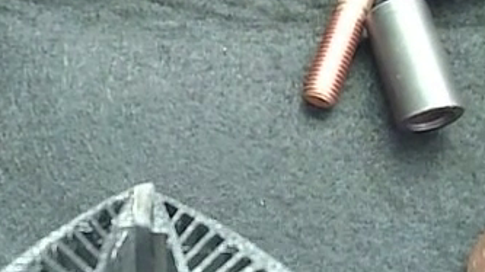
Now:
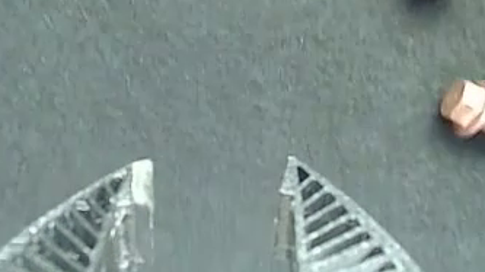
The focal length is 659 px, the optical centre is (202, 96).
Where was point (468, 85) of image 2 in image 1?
out of view
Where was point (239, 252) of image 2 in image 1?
out of view
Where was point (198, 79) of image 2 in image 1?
hidden
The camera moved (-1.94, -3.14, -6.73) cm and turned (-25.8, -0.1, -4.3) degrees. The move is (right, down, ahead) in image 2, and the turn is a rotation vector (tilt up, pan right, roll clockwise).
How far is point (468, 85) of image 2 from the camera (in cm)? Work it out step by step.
Same point in image 1: out of view, so can't triangulate
Depth ≈ 24.1 cm
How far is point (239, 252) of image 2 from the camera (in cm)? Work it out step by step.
Same point in image 1: out of view, so can't triangulate
Depth ≈ 25.0 cm
